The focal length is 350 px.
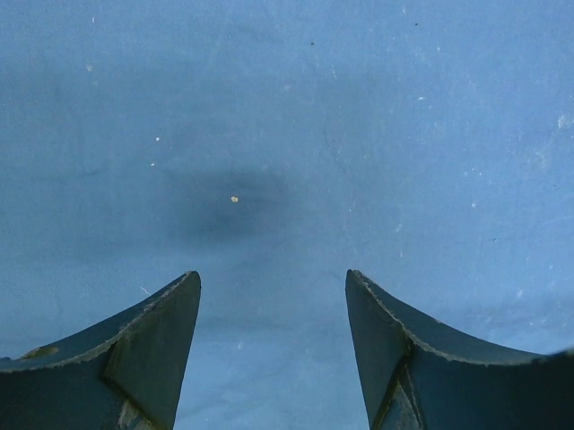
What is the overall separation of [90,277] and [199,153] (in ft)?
0.306

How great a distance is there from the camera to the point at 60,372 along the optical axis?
0.056m

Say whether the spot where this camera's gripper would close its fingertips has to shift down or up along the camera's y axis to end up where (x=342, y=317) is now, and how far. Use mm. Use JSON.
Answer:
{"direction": "down", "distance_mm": 42}

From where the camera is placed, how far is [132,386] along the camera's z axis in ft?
0.268

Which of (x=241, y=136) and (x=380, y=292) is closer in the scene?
(x=380, y=292)

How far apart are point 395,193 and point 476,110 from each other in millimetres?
69

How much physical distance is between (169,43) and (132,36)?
0.016m

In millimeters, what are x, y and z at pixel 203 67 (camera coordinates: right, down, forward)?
(-43, -73, 168)

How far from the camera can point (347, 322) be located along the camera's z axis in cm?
23.6

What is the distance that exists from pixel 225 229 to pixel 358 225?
0.078m

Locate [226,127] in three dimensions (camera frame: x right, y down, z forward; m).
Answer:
(-0.034, -0.046, 0.179)

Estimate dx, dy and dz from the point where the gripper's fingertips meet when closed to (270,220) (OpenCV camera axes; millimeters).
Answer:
(-5, -23, 50)

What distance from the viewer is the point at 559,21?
0.655 feet

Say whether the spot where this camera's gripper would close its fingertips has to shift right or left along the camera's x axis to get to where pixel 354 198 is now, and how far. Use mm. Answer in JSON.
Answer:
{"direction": "right", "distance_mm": 44}

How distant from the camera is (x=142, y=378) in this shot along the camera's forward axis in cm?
8.7

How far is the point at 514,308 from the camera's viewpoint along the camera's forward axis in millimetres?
259

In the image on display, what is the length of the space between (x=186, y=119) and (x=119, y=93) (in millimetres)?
32

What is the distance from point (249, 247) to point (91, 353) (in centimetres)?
13.2

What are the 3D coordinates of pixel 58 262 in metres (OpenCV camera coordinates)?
(-0.126, 0.024, 0.187)

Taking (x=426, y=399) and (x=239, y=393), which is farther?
(x=239, y=393)

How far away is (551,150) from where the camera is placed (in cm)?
22.4

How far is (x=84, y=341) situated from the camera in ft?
0.259

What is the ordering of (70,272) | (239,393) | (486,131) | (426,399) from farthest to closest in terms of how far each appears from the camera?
(239,393) → (486,131) → (70,272) → (426,399)

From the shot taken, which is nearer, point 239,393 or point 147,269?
point 147,269

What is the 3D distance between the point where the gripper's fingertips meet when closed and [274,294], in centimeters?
6.9

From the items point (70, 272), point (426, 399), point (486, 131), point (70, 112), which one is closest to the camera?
point (426, 399)

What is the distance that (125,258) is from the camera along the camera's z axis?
192 millimetres
